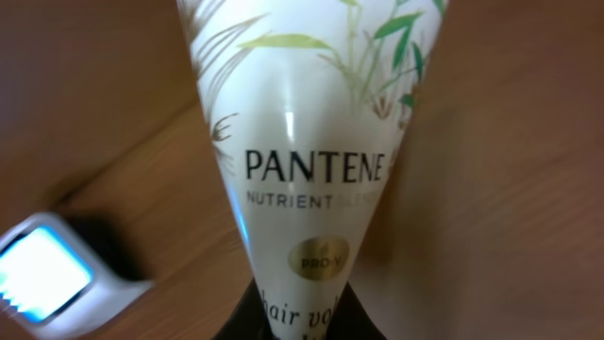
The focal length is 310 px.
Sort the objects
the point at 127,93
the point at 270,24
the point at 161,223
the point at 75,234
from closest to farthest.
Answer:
1. the point at 270,24
2. the point at 75,234
3. the point at 161,223
4. the point at 127,93

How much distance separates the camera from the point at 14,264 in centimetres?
29.3

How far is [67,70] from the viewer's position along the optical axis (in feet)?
1.379

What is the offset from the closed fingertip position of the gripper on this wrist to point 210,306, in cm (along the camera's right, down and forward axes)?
(-9.7, 11.6, 23.9)

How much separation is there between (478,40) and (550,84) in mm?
75

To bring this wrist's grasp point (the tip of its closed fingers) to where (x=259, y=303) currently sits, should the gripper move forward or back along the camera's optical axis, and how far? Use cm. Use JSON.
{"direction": "back", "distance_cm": 2.8}

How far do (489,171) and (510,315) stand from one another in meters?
0.127

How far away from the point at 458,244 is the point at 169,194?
12.32 inches

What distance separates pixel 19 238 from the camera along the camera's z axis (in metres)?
0.292

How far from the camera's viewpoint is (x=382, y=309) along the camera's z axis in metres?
0.291

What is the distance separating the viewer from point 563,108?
270 millimetres

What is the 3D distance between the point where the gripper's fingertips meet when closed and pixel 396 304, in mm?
234

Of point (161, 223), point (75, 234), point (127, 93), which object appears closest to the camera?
point (75, 234)

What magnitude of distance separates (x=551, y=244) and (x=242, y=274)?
29.2 centimetres

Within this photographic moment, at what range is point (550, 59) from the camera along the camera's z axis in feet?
0.907

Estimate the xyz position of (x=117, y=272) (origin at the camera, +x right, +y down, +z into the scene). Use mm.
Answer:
(-190, 108, 318)

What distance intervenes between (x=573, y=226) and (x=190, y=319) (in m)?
0.384

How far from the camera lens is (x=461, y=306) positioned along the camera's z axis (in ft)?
0.901

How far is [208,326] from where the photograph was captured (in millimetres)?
333

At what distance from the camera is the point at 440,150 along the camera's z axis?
0.958 feet

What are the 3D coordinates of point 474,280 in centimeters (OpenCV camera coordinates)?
(15.8, 10.1, 27.4)

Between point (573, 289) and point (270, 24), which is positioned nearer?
point (270, 24)

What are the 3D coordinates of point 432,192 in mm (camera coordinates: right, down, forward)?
(127, 22, 290)

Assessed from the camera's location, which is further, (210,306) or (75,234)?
(210,306)

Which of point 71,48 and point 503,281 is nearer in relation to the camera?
point 503,281

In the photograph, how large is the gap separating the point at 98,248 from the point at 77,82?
24.1cm

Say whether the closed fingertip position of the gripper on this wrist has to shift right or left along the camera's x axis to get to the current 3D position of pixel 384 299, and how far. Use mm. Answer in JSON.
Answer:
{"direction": "right", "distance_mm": 82}
